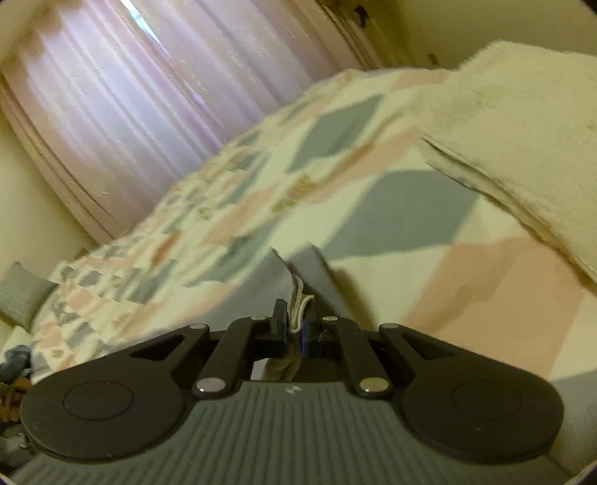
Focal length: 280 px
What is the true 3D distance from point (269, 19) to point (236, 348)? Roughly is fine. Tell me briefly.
Just about 77 inches.
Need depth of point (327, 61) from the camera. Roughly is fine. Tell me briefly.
62 inches or so.
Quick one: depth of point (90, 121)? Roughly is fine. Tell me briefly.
It's about 60 inches away.
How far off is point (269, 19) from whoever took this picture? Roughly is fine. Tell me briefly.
54 inches, roughly.
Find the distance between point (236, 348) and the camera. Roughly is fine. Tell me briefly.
Estimated at 3 inches.
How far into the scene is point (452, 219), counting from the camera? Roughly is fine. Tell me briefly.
It's 8 inches away.
